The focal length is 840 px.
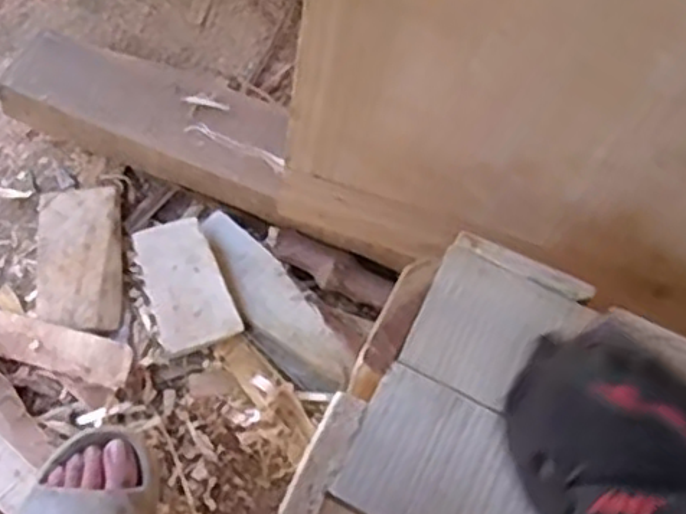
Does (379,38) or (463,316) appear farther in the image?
(379,38)

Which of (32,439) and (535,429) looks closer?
(535,429)

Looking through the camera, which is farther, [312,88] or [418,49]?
[312,88]

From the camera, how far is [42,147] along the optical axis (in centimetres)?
101.2

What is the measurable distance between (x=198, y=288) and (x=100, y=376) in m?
0.139

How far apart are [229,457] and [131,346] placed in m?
0.158

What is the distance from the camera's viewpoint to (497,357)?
512mm

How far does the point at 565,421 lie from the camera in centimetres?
42.7

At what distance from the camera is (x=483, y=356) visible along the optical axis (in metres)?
0.512

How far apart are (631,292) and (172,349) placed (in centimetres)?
46.5

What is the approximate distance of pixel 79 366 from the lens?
84.9cm

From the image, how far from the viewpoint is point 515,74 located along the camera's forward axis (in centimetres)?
64.4

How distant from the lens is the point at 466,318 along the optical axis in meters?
0.525

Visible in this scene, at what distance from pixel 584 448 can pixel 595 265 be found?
1.465 ft

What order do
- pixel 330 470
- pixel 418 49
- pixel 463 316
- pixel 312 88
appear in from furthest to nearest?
pixel 312 88
pixel 418 49
pixel 463 316
pixel 330 470

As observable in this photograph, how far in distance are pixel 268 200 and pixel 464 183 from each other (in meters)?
0.240

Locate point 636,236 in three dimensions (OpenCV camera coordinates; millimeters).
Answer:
(263, -19, 785)

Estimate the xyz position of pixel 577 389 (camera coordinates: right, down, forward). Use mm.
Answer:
(115, 66, 433)

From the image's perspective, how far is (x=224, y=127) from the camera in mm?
946

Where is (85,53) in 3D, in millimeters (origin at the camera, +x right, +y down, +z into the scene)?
(-307, -243, 967)

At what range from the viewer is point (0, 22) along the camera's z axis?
1.168 meters

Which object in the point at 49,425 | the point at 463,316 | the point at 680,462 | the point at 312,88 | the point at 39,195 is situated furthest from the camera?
the point at 39,195

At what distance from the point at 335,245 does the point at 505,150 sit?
25.4 centimetres
